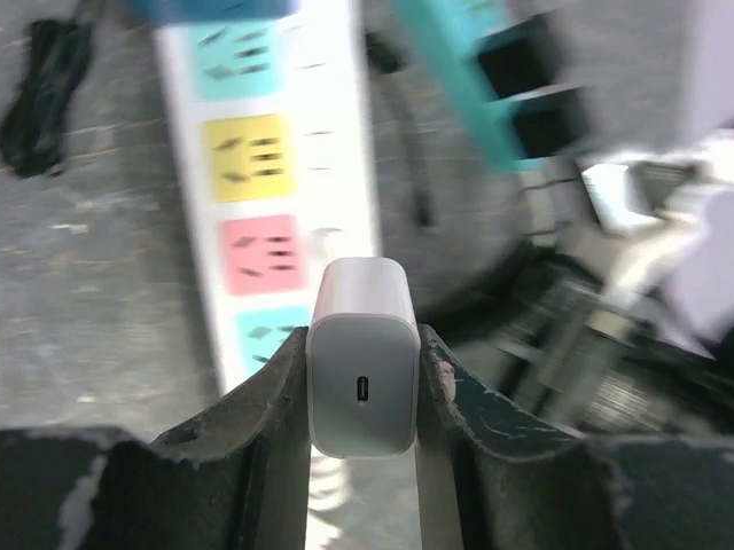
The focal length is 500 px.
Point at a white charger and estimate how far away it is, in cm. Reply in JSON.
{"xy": [364, 335], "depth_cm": 11.8}
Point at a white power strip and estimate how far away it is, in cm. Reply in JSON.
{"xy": [266, 79], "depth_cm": 21.7}
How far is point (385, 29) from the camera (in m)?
0.31
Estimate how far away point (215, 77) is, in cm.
20.9
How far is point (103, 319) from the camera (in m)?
0.22
